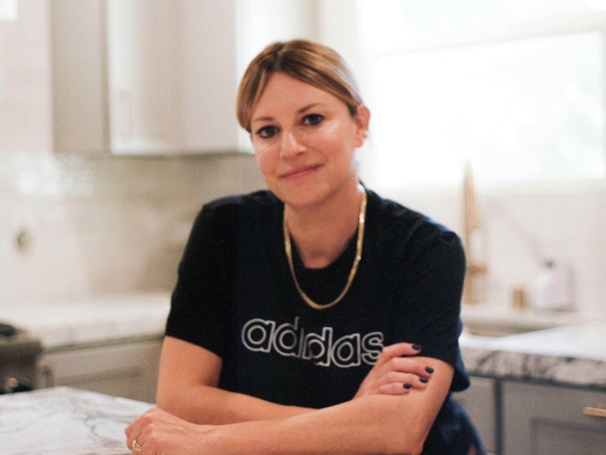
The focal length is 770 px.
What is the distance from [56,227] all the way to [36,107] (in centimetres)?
49

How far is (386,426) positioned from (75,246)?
2.46m

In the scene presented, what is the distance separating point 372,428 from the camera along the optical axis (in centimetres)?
108

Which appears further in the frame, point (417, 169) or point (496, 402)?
point (417, 169)

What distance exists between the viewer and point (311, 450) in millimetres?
1038

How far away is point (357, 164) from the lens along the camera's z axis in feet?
5.07

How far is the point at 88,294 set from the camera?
336 centimetres

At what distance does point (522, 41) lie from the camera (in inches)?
116

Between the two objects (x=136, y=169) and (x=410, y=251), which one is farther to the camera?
(x=136, y=169)

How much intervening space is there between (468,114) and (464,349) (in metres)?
1.38

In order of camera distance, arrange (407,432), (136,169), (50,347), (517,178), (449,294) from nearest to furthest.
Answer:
(407,432) < (449,294) < (50,347) < (517,178) < (136,169)

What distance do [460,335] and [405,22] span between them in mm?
2303

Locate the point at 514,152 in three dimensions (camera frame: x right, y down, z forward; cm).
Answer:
(82, -29, 300)

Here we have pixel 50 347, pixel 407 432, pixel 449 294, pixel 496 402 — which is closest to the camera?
pixel 407 432

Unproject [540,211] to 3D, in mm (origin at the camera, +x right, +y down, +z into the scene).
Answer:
(863, -57, 2806)

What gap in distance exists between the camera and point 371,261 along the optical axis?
1404 millimetres

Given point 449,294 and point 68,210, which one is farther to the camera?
point 68,210

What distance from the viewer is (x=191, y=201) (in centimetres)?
378

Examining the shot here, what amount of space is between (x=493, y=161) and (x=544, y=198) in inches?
13.1

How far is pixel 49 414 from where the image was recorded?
1278mm

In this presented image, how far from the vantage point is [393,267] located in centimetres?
139

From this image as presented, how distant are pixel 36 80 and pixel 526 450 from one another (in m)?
2.33

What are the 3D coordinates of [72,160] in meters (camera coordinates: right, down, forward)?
(-0.97, -0.28, 3.25)
